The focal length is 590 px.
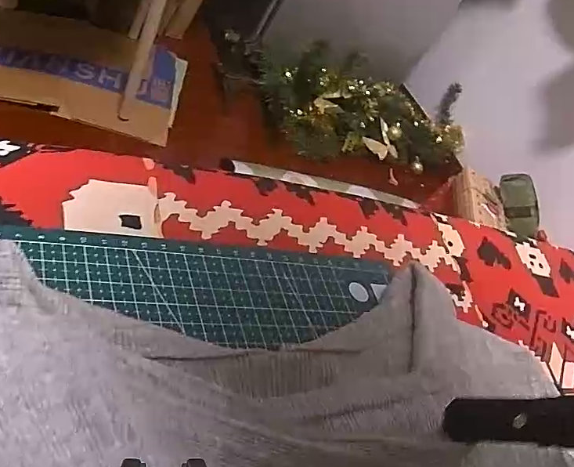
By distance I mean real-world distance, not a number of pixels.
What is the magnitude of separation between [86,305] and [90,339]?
0.92 inches

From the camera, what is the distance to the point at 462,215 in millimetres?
1251

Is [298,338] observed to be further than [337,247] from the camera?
No

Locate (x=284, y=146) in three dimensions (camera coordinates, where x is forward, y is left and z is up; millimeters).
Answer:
(1384, 2, 206)

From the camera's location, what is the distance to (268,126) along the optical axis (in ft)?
4.65

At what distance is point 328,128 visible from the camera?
57.23 inches

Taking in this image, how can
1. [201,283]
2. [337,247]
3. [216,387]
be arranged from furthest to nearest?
1. [337,247]
2. [201,283]
3. [216,387]

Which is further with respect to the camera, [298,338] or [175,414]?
[298,338]

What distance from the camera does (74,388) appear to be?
17.8 cm

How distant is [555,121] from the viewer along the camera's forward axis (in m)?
1.40

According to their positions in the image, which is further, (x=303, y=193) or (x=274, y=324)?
(x=303, y=193)

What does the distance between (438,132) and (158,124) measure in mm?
839

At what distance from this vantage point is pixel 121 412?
18.2 centimetres

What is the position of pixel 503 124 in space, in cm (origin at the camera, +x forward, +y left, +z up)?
(155.3, -61.4, 31.9)

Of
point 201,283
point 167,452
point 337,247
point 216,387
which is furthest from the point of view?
point 337,247

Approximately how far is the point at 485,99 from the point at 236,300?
1518mm

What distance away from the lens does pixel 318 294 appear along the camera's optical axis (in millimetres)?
311

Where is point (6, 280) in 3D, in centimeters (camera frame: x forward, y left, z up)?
(19.3, 10.0, -1.5)

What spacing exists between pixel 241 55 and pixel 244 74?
6.7cm

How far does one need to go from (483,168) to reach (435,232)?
50.67 inches

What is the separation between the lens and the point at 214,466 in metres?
0.20

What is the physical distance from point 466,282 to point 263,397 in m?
0.23

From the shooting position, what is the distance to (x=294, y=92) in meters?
1.44
